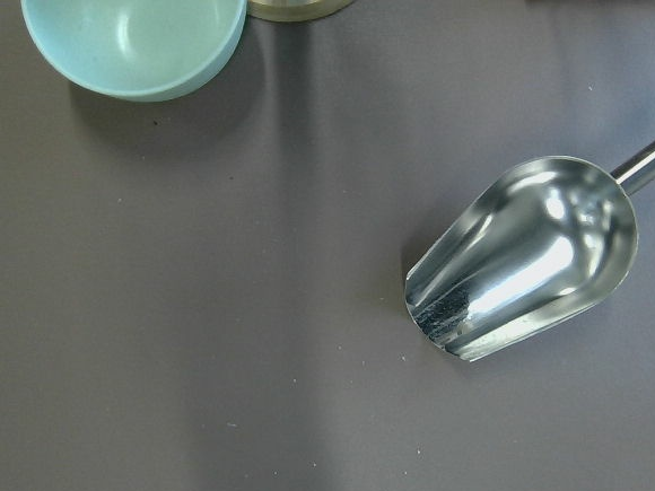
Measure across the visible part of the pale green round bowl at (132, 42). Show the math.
Actual size: about 11.2 cm
Opposite edges: (40, 51), (234, 51)
Size in the image = 234 - 40 = 194 px
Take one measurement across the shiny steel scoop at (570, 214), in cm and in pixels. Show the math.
Actual size: about 9.6 cm
Opposite edges: (542, 157), (610, 293)
Size in the image = sqrt((610 - 542)^2 + (293 - 157)^2) = 152 px
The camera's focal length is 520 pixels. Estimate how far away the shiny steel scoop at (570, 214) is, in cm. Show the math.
Depth = focal length * actual size / size in the image = 520 * 9.6 / 152 = 32.8 cm
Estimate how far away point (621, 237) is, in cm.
32.0
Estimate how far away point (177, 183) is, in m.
0.359
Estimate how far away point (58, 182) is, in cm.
35.9
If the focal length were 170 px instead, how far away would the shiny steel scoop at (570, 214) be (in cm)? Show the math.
Depth = focal length * actual size / size in the image = 170 * 9.6 / 152 = 10.7 cm
